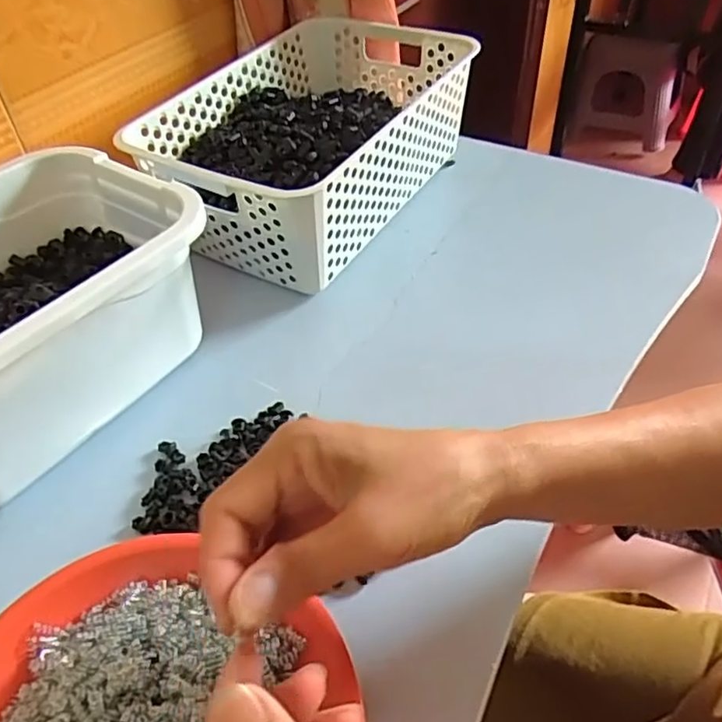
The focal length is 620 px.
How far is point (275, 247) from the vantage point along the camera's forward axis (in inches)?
19.01

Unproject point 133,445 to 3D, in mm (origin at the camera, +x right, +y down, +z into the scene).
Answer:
(-152, 55, 418)

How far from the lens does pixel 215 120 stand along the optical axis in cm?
57.1

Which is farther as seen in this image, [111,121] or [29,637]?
[111,121]

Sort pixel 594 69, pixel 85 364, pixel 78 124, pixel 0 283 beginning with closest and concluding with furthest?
pixel 85 364 → pixel 0 283 → pixel 78 124 → pixel 594 69

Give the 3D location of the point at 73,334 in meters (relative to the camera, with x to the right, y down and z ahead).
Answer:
(-0.166, -0.016, 0.355)

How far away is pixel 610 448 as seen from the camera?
29.2 centimetres

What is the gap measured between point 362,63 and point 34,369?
475 mm

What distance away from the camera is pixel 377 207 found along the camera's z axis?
53.3 centimetres

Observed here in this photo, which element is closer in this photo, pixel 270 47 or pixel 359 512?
pixel 359 512

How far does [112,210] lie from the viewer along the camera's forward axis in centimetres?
47.8

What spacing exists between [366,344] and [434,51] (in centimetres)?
31.6

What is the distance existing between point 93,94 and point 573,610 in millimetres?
562

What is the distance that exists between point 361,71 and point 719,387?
488 mm

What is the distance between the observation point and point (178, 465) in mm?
408

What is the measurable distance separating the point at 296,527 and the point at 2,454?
0.660ft

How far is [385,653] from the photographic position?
1.059ft

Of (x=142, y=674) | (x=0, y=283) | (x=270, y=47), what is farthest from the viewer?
(x=270, y=47)

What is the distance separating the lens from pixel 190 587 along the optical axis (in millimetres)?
336

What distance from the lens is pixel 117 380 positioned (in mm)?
413

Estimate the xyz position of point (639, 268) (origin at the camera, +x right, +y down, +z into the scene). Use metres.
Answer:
(0.254, -0.086, 0.571)

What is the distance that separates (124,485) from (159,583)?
0.295ft
